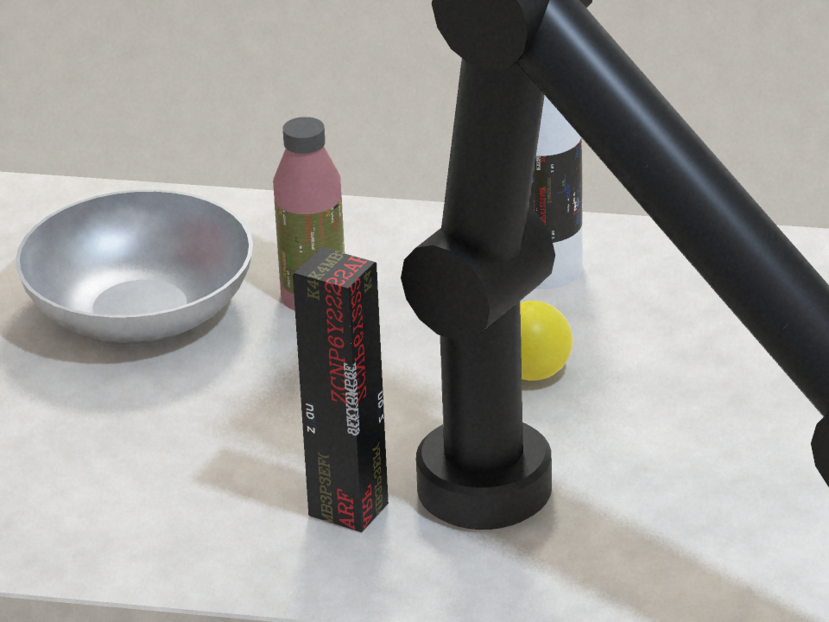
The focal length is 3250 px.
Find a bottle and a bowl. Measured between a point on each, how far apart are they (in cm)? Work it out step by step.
Bottle: pixel (305, 200), depth ~ 234.0 cm
Bowl: pixel (135, 263), depth ~ 244.4 cm
Difference across the image ~ 13.9 cm
Depth difference = 244.4 - 234.0 = 10.4 cm
Total distance = sqrt(difference across the image**2 + depth difference**2) = sqrt(13.9**2 + 10.4**2) = 17.4 cm
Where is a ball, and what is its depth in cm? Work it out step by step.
Position in the image: (543, 340)
Edge pixels: (545, 303), (547, 377)
Span in pixels = sqrt((547 - 545)**2 + (377 - 303)**2) = 74 px
Actual span ~ 5.2 cm
Distance from the camera = focal length * actual span / span in pixels = 3250 * 5.2 / 74 = 228.4 cm
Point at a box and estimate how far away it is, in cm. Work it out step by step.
Position in the image: (341, 388)
Edge pixels: (301, 391), (382, 387)
Span in pixels = sqrt((382 - 301)**2 + (391 - 387)**2) = 81 px
Actual span ~ 5.4 cm
Distance from the camera = focal length * actual span / span in pixels = 3250 * 5.4 / 81 = 216.7 cm
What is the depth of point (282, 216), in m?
2.356
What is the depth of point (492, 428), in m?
2.143
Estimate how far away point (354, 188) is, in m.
3.693
